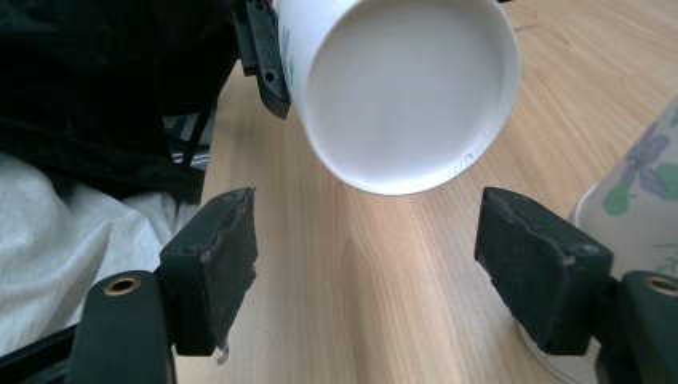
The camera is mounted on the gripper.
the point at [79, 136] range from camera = 292 mm
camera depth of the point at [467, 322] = 213 mm
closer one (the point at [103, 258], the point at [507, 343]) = The point at [507, 343]
